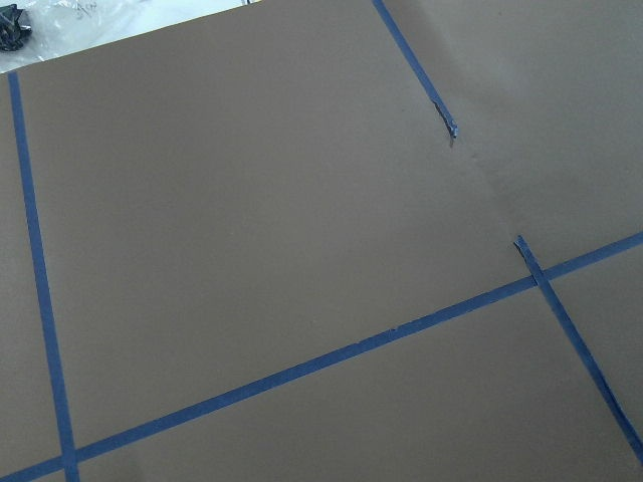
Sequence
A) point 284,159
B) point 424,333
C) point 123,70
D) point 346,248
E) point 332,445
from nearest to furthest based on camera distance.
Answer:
point 332,445 → point 424,333 → point 346,248 → point 284,159 → point 123,70

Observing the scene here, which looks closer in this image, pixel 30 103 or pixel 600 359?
pixel 600 359

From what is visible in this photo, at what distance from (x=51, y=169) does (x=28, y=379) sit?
0.626 ft

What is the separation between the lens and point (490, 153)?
0.439 m

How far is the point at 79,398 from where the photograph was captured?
1.179ft

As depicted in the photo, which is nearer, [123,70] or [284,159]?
[284,159]

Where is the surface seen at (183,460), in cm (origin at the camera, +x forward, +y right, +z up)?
(34.3, -10.2, -15.9)

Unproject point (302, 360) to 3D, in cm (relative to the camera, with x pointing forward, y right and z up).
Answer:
(36.9, -1.5, -9.3)

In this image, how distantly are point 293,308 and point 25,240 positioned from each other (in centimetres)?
24.5

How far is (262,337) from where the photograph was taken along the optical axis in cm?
37.6

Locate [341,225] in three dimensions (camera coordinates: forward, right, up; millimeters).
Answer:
(412, 17, 16)

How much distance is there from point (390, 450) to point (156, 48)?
17.53 inches

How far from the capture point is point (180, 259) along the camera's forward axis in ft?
1.318

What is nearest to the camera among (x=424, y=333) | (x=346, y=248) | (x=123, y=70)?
(x=424, y=333)

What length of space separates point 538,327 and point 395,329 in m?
0.115

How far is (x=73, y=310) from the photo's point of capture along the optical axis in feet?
1.264

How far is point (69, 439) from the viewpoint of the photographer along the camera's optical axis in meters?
0.348

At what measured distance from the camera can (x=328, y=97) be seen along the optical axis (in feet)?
1.523

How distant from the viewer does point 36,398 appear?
35.9 cm

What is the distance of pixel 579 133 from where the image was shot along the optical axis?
44.8 cm

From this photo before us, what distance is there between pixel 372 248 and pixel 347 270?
1.18 inches

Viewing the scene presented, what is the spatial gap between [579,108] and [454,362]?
0.285 m

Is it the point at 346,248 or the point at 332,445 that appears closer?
the point at 332,445
